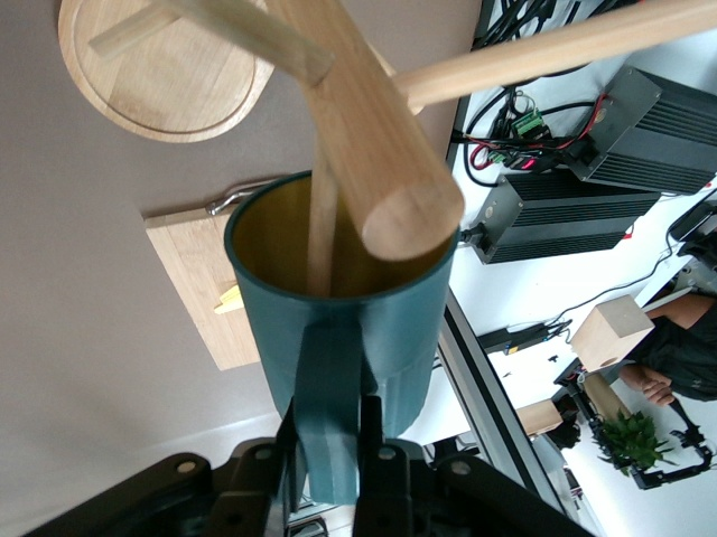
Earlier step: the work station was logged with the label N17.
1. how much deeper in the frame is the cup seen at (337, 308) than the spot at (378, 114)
0.021 m.
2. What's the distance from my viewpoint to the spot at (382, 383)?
0.146 m.
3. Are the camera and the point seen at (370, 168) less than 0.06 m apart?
No.
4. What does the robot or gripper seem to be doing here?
It seems to be holding a mug by its handle, close to some wooden rods.
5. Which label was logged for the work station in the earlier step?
The work station was logged with the label N17.
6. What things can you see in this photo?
I can see a mug, wooden rods, a round wooden board, a rectangular wooden board, black finned boxes with cables, a green plant and part of a person.
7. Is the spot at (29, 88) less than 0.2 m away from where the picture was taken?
No.
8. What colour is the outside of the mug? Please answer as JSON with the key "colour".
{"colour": "teal"}
